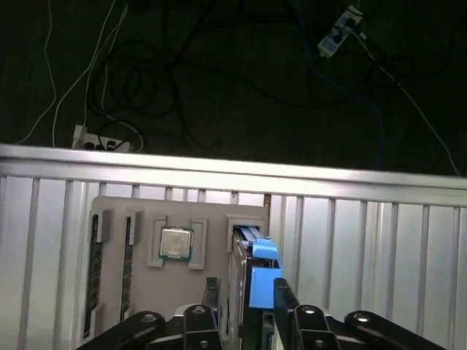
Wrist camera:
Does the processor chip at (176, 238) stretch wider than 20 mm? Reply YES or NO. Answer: YES
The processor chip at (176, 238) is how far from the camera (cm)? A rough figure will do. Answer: I'd estimate 32 cm.
